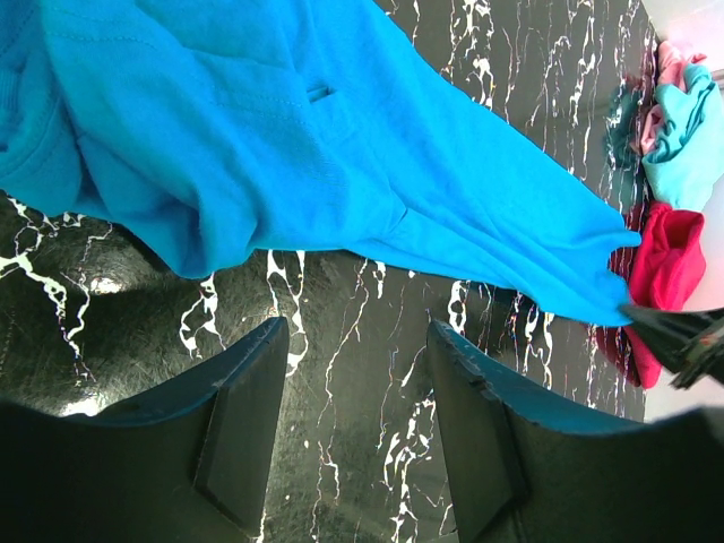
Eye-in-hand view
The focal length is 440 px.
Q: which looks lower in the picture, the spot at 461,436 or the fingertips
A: the spot at 461,436
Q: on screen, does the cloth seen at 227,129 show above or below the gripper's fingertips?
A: above
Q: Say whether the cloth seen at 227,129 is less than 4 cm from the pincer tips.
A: no
